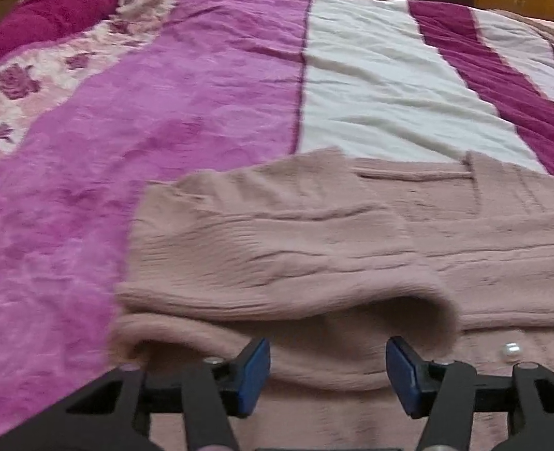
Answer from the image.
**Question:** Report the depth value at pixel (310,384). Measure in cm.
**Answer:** 18.6 centimetres

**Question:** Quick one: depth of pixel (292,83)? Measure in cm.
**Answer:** 56.1 centimetres

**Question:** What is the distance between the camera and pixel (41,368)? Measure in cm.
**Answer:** 19.5 centimetres

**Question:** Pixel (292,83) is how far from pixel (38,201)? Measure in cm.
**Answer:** 39.4 centimetres

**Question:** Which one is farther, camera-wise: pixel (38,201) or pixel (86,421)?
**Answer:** Pixel (38,201)

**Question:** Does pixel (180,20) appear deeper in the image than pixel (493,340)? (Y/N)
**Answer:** Y

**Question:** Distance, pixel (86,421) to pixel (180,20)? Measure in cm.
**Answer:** 109.0 centimetres

